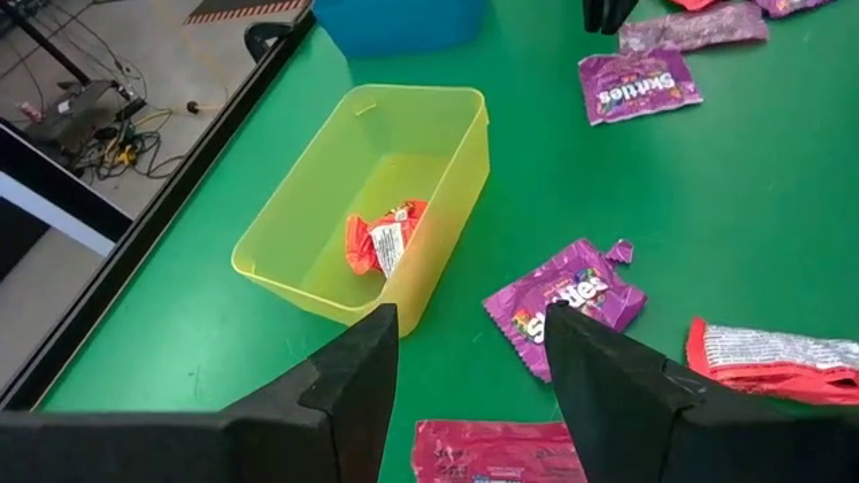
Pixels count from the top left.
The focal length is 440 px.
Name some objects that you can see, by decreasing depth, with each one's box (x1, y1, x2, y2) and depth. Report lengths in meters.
- yellow plastic bin: [232, 85, 490, 337]; 0.393 m
- pink candy bag: [619, 1, 768, 54]; 0.364 m
- pink candy bag: [578, 48, 703, 125]; 0.360 m
- red candy bag: [345, 200, 427, 278]; 0.301 m
- pink candy bag: [483, 239, 647, 382]; 0.269 m
- red candy bag: [412, 420, 587, 483]; 0.242 m
- red candy bag: [686, 318, 859, 405]; 0.199 m

